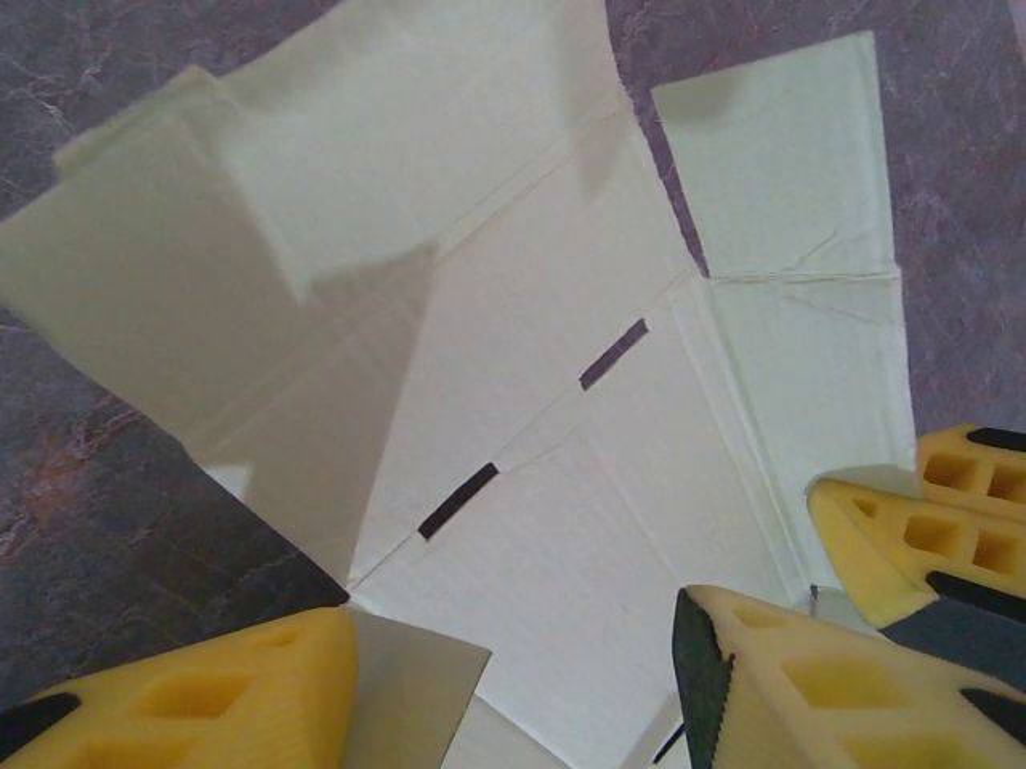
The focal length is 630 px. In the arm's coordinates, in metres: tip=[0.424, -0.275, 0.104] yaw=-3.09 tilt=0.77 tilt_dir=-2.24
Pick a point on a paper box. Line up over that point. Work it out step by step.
Paper box: at (401, 409)
Going straight down, the gripper lands at: (407, 574)
Gap right in the image ≈ -0.006 m
Gap up in the image ≈ 0.033 m
Image right, in the arm's axes = (cos(yaw), sin(yaw)) = (cos(-3.09), sin(-3.09)) = (-0.999, -0.052)
Image up, in the arm's axes = (-sin(yaw), cos(yaw)) = (0.052, -0.999)
Move = gap right · image right + gap up · image up = -0.006 · (-0.999, -0.052) + 0.033 · (0.052, -0.999) = (0.008, -0.033) m
Target = tip + move = (0.424, -0.275) + (0.008, -0.033) = (0.432, -0.308) m
Length of the move = √(0.008² + (-0.033)²) = 0.034 m
Lined up before the move (within 0.02 m)? 0.034 ≥ 0.02, so no
